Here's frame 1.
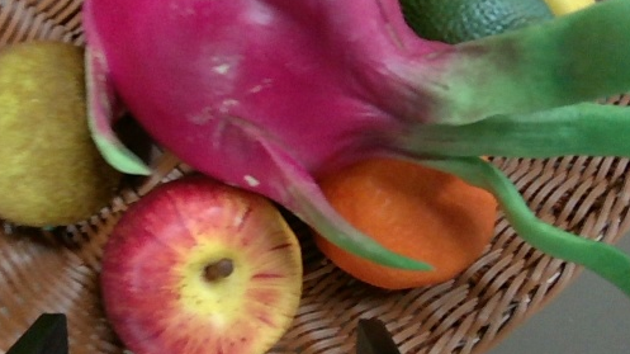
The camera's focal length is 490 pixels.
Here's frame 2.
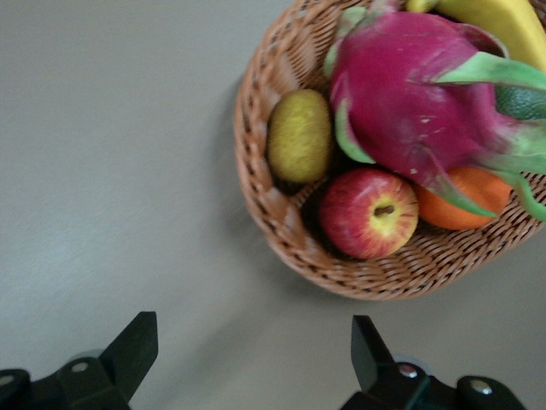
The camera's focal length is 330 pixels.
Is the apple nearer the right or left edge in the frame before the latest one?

left

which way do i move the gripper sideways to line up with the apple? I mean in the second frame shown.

right

